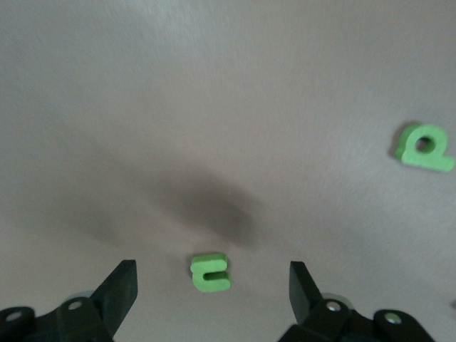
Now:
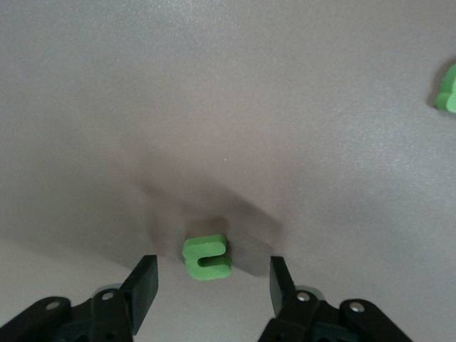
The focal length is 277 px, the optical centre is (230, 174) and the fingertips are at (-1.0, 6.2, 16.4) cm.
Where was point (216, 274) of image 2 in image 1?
[218, 287]
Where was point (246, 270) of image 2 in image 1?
[243, 284]
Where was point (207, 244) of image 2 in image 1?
[211, 261]
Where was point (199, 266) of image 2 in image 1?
[204, 279]
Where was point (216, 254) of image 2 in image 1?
[219, 270]
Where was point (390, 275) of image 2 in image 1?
[363, 291]
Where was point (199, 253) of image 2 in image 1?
[204, 268]
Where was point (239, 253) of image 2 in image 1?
[238, 269]
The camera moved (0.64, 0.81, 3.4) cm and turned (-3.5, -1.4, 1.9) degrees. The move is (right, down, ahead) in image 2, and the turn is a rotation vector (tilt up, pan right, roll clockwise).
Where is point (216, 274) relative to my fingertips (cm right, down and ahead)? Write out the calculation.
Match in image 1: (218, 287)
Lens distortion: small
With the camera's turn undone = (218, 287) rotated by (3.5, 1.4, -1.9) degrees = (228, 268)
Parallax in x = 228 − 216 = 12 px
Pixels from centre = 228 − 230 = -2 px
Depth = (focal length × move right − pixels from centre × move ahead) / parallax = (277 × 0.64 − (-2) × 3.4) / 12 = (177.28 − (-6.8)) / 12 = 184.08 / 12 = 15.3 cm
Right of the camera = (x − centre x) × depth / focal length = (216 − 230) × 15.3 / 277 = -0.8 cm
Down from the camera = (y − centre y) × depth / focal length = (274 − 174) × 15.3 / 277 = 5.5 cm
Offset = (right, down, depth) − fingertips = (-0.8, 5.5, 15.3) − (-1.0, 6.2, 16.4) = (0.2, -0.7, -1.1) cm
Between the fingers? yes
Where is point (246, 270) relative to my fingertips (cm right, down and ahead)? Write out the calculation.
Match in image 1: (243, 284)
Lens distortion: small
With the camera's turn undone = (243, 284) rotated by (3.5, 1.4, -1.9) degrees = (253, 264)
Parallax in x = 253 − 246 = 7 px, too small to triangulate
Depth by eye ≈ 16.0 cm
Right of the camera = (x − centre x) × depth / focal length = (246 − 230) × 16.0 / 277 = 0.9 cm
Down from the camera = (y − centre y) × depth / focal length = (270 − 174) × 16.0 / 277 = 5.5 cm
Offset = (right, down, depth) − fingertips = (0.9, 5.5, 16.0) − (-1.0, 6.2, 16.4) = (1.9, -0.7, -0.4) cm
Between the fingers? maybe
